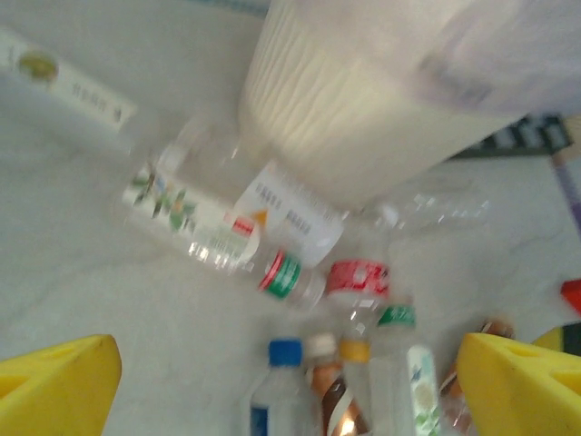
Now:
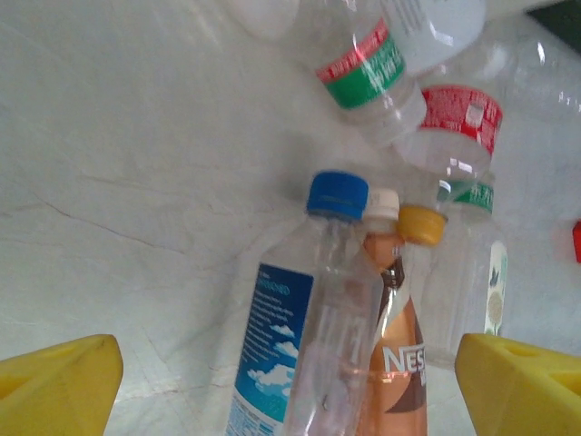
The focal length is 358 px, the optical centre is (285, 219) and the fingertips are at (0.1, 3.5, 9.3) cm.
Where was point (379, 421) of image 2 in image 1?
out of view
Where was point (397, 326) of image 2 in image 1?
[343, 423]
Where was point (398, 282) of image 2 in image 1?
[341, 393]
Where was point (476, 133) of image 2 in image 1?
[363, 287]
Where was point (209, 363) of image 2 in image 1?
out of view
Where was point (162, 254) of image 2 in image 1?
[193, 412]
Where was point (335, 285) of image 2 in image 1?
[286, 410]
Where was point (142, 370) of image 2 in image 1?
out of view
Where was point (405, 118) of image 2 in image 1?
[312, 294]
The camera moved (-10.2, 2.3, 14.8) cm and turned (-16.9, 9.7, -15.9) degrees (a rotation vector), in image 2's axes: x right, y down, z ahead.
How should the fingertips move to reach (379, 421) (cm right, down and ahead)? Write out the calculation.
In image 1: out of view, so can't triangulate
Depth ~ 18.3 cm
Right of the camera ~ 4.9 cm
Down from the camera ~ 10.5 cm
From the fingertips = (right, down, depth) - fingertips = (4.9, 10.5, 18.3) - (0.1, 3.5, 9.3) = (4.8, 7.0, 9.0) cm
Would closing now pinch that exact spot? no
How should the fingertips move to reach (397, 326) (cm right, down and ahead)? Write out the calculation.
In image 1: (343, 423)
Lens distortion: small
Without the rotation = (343, 423) rotated by (16.9, -9.7, 15.9) degrees = (241, 300)
Shift in x = 241 - 397 = -156 px
Pixels from centre = 241 - 285 = -44 px
Depth = (focal length * move right - pixels from centre * move ahead) / shift = (358 * (-10.2) - (-44) * 14.8) / (-156) = (-3651.6 - (-651.2)) / (-156) = -3000.4 / (-156) = 19.2 cm
Right of the camera = (x - centre x) * depth / focal length = (397 - 285) * 19.2 / 358 = 6.0 cm
Down from the camera = (y - centre y) * depth / focal length = (326 - 219) * 19.2 / 358 = 5.7 cm
From the fingertips = (right, down, depth) - fingertips = (6.0, 5.7, 19.2) - (0.1, 3.5, 9.3) = (5.9, 2.2, 9.9) cm
Would closing now pinch that exact spot? no
